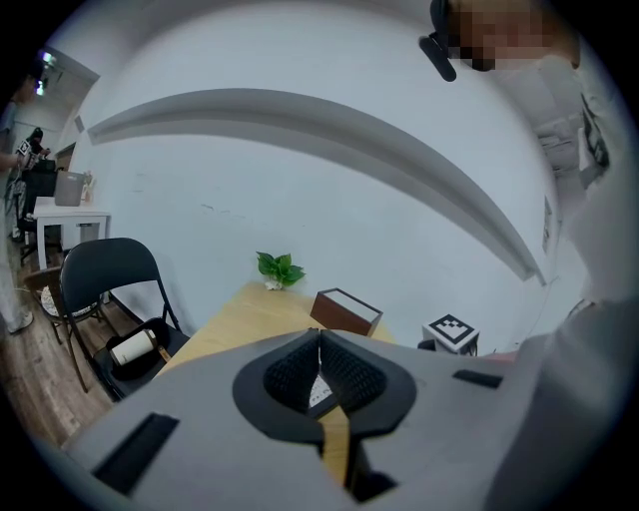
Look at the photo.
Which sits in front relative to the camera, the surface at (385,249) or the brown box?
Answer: the brown box
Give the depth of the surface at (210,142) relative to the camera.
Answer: 542 millimetres
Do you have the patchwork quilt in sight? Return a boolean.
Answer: false
